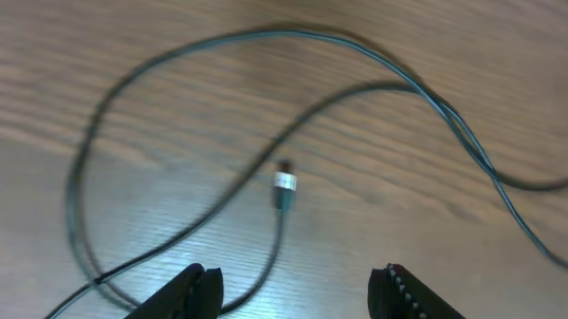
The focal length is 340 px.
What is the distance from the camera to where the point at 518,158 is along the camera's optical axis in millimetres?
304

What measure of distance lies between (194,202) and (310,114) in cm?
11.5

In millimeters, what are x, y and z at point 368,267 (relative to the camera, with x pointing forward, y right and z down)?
(296, 74, 94)

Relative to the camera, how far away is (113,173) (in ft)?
0.858

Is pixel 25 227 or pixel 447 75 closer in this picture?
pixel 25 227

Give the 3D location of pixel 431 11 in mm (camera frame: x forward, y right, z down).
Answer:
(279, 122, -123)

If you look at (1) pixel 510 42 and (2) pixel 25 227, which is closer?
(2) pixel 25 227

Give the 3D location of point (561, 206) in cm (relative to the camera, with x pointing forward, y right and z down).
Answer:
(31.5, 26.5, 4.5)

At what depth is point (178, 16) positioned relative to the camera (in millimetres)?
256

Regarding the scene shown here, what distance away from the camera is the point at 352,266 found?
0.294m

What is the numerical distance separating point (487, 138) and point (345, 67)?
0.474 ft

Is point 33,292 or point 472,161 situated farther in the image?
point 472,161

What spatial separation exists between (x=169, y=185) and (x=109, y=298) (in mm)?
101

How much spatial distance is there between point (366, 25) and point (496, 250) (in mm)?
237

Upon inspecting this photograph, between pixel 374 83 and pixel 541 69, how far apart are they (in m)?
0.158

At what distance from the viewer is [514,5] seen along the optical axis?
28.8 cm

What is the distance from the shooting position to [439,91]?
287mm

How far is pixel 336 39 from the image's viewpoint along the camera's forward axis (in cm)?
27.0

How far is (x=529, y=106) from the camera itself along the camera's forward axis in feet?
0.984

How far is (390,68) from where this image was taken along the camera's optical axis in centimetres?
27.9

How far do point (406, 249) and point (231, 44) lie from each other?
0.742 feet
